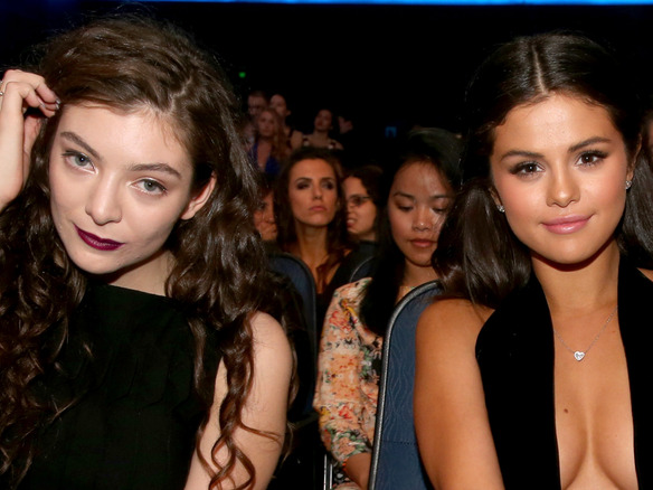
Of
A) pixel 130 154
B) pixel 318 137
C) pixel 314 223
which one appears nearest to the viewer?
pixel 130 154

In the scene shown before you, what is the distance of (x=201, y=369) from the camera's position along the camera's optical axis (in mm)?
1796

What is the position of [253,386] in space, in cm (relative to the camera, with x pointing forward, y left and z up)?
(179, 16, -30)

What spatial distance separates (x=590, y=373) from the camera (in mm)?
1840

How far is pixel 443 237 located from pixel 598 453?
0.61 meters

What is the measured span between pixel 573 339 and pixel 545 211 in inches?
13.7

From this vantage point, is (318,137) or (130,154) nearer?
(130,154)

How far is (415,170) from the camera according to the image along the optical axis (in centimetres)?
296

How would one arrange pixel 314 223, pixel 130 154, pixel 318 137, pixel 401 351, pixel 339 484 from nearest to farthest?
pixel 130 154
pixel 401 351
pixel 339 484
pixel 314 223
pixel 318 137

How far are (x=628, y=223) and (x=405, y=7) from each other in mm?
5841

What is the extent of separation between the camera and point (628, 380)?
5.88 feet

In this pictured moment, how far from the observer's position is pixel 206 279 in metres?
1.84

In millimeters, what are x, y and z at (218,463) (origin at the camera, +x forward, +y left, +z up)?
(1738, 223, -453)

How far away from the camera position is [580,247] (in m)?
1.70

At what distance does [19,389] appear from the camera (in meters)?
1.71

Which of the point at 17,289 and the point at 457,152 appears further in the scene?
the point at 457,152

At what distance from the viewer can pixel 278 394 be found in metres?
1.82

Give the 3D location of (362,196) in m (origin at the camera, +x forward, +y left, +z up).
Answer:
(4.76, -0.20, 0.27)

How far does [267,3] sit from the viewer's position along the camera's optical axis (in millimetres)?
7519

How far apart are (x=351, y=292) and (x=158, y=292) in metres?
1.21

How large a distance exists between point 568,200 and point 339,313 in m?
1.38

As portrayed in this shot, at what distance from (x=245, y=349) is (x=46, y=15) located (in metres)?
6.48

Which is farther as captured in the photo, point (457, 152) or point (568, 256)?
point (457, 152)
